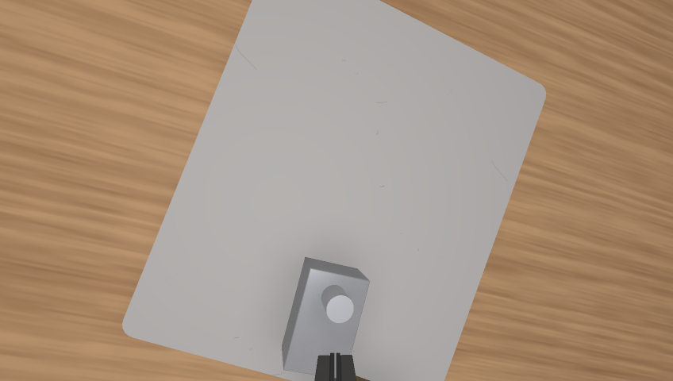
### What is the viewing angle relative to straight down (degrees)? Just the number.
11

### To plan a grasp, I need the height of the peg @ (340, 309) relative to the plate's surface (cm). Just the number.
2

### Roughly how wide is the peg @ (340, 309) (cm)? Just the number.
2

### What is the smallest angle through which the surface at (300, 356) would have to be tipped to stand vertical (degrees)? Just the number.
90

